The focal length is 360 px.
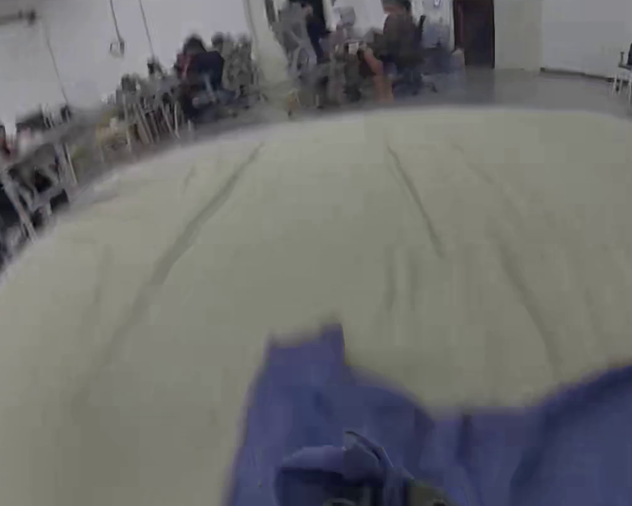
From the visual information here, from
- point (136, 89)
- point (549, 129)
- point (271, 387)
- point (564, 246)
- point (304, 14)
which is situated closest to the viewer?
point (271, 387)

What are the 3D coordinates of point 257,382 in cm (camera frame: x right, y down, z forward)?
(-5.3, 11.0, 29.8)

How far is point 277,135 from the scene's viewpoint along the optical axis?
3.362 feet

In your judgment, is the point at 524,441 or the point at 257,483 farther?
the point at 257,483

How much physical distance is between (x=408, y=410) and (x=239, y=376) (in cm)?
16.8

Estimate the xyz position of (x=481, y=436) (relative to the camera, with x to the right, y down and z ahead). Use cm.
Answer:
(9.5, 10.5, 17.4)

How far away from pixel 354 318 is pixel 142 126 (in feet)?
16.80

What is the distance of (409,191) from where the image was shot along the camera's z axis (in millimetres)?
546

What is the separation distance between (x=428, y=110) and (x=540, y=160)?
49.6cm

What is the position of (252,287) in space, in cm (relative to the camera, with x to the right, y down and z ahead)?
(-7.4, 3.8, 41.8)

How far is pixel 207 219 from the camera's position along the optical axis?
0.61m

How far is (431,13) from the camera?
5.43m

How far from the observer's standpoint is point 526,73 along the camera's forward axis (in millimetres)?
5476

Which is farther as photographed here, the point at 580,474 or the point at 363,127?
the point at 363,127

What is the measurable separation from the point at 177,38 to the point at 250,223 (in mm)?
7329

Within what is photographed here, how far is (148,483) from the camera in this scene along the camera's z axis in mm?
234

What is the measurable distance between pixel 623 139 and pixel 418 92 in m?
3.70

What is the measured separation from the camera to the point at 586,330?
26.0cm

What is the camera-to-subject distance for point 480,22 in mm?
5390

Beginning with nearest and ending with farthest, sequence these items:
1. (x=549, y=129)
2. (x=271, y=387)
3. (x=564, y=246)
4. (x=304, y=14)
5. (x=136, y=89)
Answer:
(x=271, y=387), (x=564, y=246), (x=549, y=129), (x=304, y=14), (x=136, y=89)

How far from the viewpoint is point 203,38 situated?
6.02m

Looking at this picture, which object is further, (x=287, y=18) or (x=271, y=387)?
(x=287, y=18)

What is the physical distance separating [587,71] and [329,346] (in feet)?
27.07
